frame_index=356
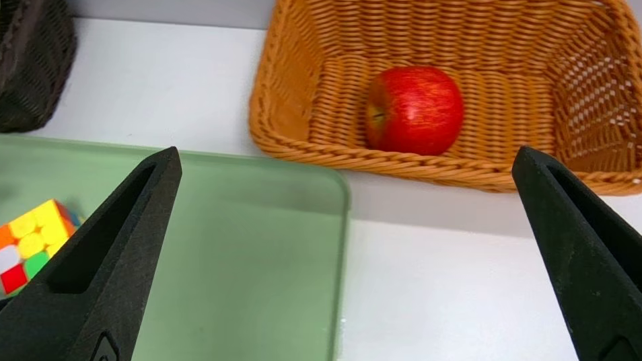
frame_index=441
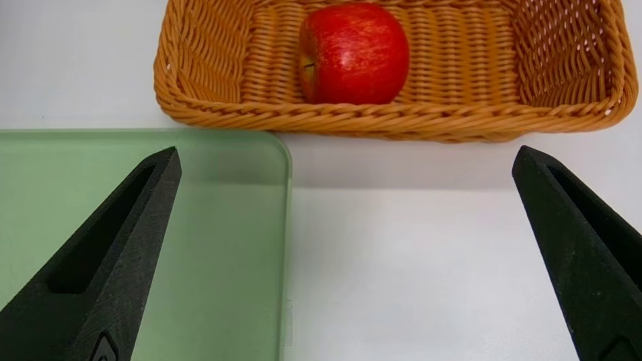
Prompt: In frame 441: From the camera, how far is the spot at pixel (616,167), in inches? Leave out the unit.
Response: 13.3

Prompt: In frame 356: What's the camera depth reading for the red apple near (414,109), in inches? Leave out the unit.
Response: 12.9

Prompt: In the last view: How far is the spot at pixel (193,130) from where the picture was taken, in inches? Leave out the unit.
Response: 13.9

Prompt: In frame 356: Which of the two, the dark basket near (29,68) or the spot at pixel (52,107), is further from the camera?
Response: spot at pixel (52,107)

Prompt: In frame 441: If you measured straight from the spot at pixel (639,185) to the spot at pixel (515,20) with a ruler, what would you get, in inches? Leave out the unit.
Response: 6.4

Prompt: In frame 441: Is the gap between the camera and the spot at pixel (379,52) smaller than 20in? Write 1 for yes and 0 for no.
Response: 1

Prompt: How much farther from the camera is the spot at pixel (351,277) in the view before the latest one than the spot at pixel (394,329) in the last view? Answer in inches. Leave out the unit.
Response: 2.6

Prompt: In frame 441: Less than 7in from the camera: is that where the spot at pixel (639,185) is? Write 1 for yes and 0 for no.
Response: 0

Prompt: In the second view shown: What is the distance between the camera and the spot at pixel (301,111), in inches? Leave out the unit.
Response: 10.4

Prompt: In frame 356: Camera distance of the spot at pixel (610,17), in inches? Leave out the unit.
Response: 14.6

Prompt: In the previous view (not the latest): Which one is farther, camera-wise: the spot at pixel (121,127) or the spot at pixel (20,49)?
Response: spot at pixel (121,127)

